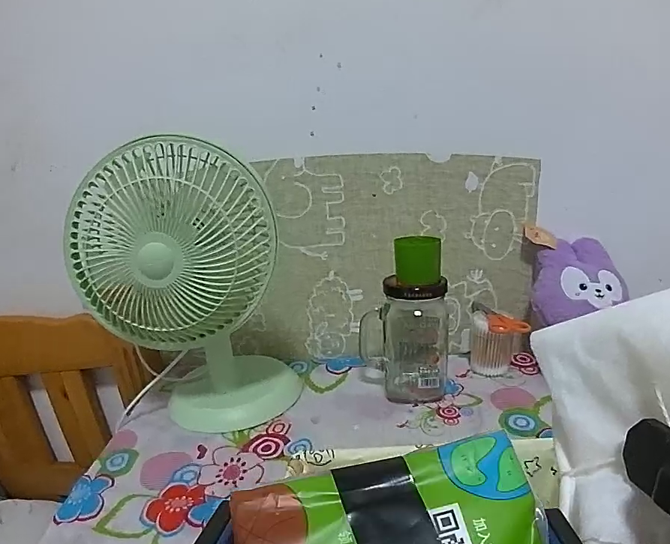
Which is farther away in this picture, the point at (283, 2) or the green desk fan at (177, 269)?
the point at (283, 2)

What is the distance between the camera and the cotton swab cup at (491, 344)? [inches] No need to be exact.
22 in

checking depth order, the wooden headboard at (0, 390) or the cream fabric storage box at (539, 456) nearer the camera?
the cream fabric storage box

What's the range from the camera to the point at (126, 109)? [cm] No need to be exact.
59 cm

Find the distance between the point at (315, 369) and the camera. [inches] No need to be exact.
24 in

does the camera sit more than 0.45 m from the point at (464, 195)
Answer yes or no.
yes

